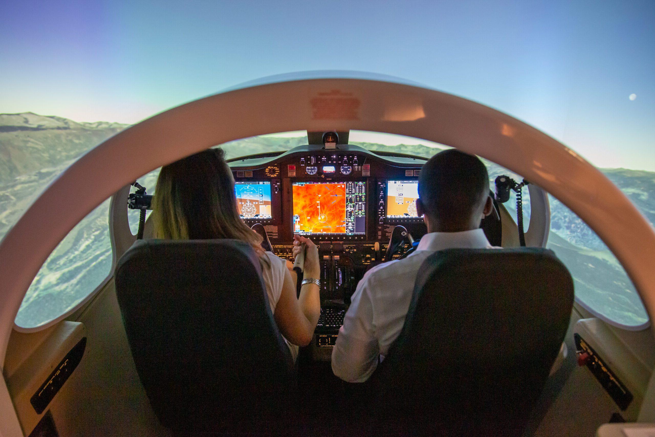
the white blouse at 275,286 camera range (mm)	1132
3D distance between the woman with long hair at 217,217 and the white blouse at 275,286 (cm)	24.9
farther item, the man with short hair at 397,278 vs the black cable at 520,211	black cable
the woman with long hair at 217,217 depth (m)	1.100
